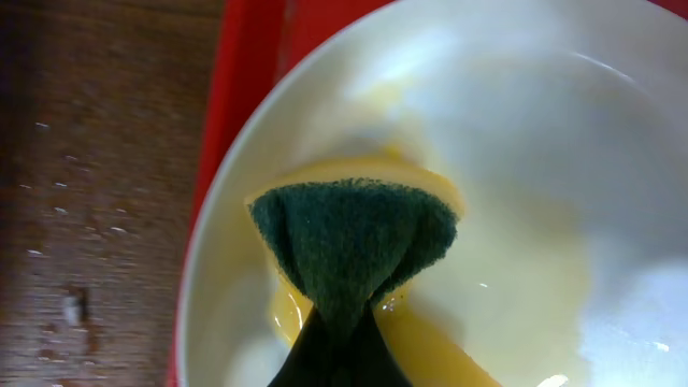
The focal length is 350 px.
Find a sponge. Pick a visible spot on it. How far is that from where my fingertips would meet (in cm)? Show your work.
Where the fingertips would meet: at (341, 318), depth ≈ 9.5 cm
Sponge: at (355, 218), depth ≈ 7.9 cm
Ahead = object depth − fingertip depth = 7.9 − 9.5 = -1.6 cm
Right of the fingertips ≈ 0.3 cm
Down from the fingertips ≈ -2.8 cm
Distance = √(ahead² + right² + down²) = √((-1.6)² + 0.3² + (-2.8)²) = 3.2 cm
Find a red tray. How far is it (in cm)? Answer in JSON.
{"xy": [273, 31], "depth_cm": 11.0}
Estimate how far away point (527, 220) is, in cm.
11.1
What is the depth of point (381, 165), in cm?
10.3
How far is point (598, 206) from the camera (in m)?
0.11
